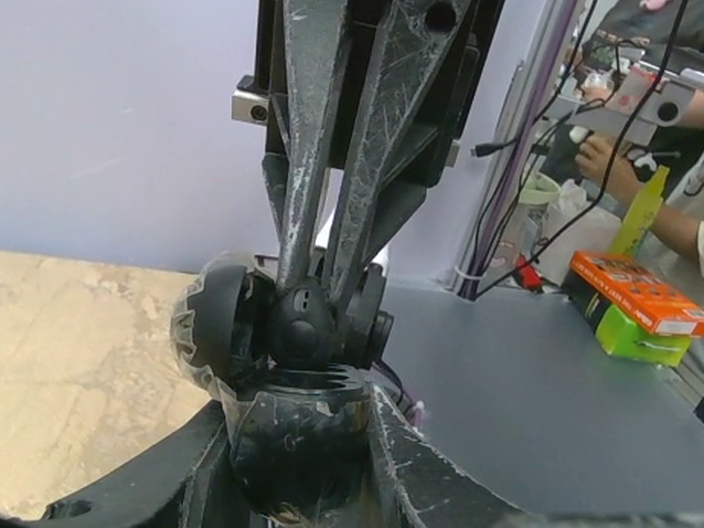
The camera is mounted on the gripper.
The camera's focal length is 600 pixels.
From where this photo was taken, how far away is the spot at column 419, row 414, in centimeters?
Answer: 55.9
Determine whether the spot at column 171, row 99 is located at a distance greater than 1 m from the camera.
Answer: No
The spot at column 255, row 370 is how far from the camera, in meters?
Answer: 0.125
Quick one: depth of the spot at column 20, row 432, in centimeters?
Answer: 43.8
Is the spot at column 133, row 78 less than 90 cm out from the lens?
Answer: Yes
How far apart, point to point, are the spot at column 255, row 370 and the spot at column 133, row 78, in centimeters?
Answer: 60.5
